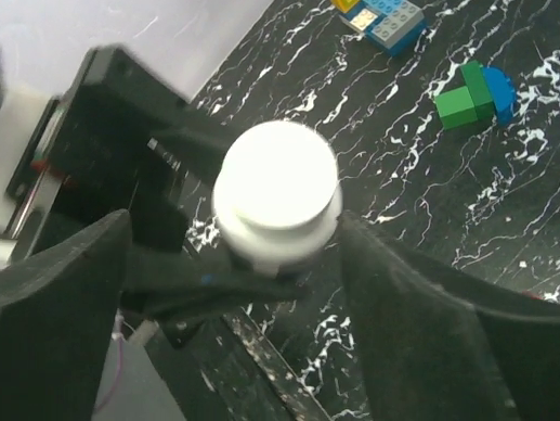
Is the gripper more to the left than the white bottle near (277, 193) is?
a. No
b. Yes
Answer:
b. Yes
